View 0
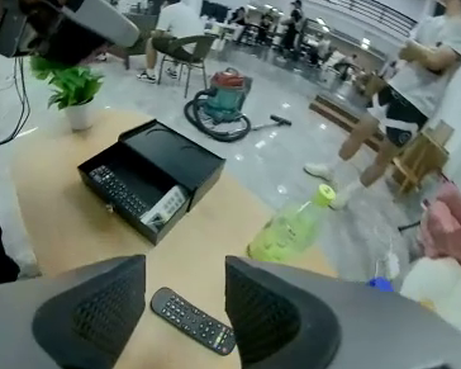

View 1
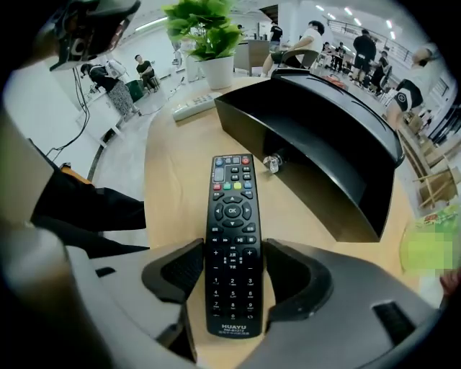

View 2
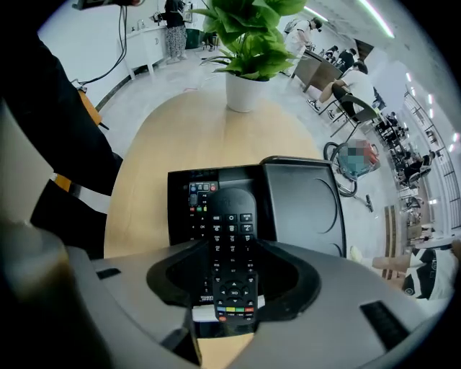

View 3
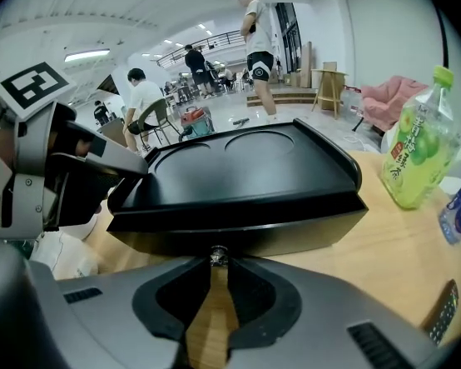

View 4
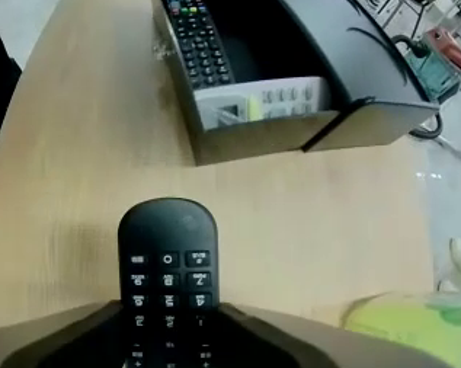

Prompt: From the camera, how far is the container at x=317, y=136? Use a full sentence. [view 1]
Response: The distance between the lens and the container at x=317, y=136 is 14.1cm.

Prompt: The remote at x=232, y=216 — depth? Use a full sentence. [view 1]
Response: The remote at x=232, y=216 has a depth from the camera of 10.6cm.

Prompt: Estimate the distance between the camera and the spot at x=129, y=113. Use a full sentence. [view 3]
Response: From where the picture was taken, the spot at x=129, y=113 is about 119.6cm away.

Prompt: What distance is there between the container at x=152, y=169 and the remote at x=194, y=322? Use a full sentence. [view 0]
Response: The Euclidean distance from the container at x=152, y=169 to the remote at x=194, y=322 measures 31.4cm.

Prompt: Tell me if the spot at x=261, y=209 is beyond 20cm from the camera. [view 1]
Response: No.

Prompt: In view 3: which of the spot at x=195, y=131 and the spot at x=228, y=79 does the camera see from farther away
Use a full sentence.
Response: Depth comparison of the spot at x=195, y=131 and the spot at x=228, y=79: the farther is the spot at x=228, y=79.

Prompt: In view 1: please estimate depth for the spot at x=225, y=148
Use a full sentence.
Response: The camera's distance to the spot at x=225, y=148 comes out to 16.4cm.

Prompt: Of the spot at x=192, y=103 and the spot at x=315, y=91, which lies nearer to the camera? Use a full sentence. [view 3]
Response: Measured from the camera, the closer of the spot at x=192, y=103 and the spot at x=315, y=91 is the spot at x=315, y=91.

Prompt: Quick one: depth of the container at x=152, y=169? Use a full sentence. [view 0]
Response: Seen from the camera, the container at x=152, y=169 lies at a depth of 40.5cm.

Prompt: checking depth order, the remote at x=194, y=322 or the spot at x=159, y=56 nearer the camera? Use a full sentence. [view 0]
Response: Comparing the remote at x=194, y=322 with the spot at x=159, y=56, the nearer to the camera is the remote at x=194, y=322.

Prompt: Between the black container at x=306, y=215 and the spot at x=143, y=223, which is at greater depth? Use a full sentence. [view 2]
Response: Of the black container at x=306, y=215 and the spot at x=143, y=223, the more remote from the camera is the spot at x=143, y=223.

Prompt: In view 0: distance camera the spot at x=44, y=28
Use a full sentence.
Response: Seen from the camera, the spot at x=44, y=28 lies at a depth of 8.9cm.

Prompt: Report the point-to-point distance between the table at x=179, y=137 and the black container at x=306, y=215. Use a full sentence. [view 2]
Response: distance from the table at x=179, y=137 to the black container at x=306, y=215 is roughly 28.1cm

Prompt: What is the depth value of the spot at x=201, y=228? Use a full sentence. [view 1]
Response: In camera coordinates, the spot at x=201, y=228 has a depth of 11.8cm.

